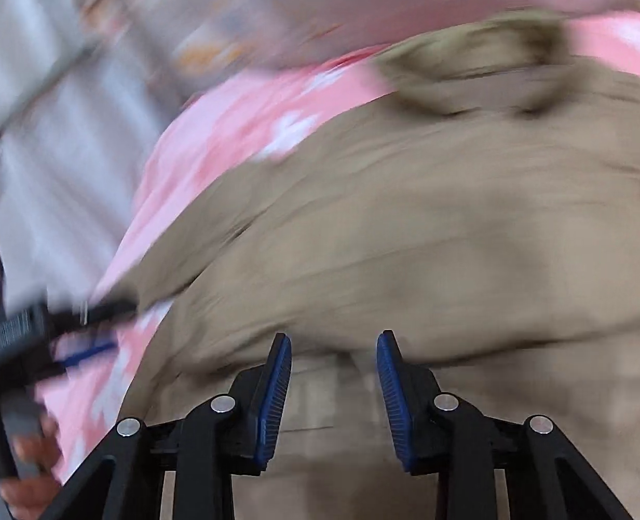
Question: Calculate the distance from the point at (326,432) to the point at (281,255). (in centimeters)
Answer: 15.4 cm

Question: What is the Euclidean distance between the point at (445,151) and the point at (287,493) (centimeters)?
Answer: 27.0 cm

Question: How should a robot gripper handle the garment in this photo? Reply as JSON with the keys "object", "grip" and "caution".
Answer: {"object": "brown garment", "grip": "pinch a hem or sleeve edge gently between the finger pads", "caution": "move slowly so the fabric doesn't bunch up or pull the pink cloth beneath it"}

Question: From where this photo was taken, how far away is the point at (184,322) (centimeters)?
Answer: 28.6 cm

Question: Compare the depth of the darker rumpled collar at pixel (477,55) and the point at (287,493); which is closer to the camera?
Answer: the point at (287,493)

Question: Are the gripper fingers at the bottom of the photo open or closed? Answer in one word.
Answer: Open

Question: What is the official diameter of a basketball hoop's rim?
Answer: A basketball hoop's rim is 18 inches, or about 46 centimetres, across on the inside.

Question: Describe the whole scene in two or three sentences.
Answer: A brown or khaki garment is spread out over a pink cloth with white patterns, with pale fabric behind it. Two black gripper fingers with blue ridged pads reach in from the bottom edge. At the left, a hand and another blurred black device with a blue part are visible near the garment's sleeve.

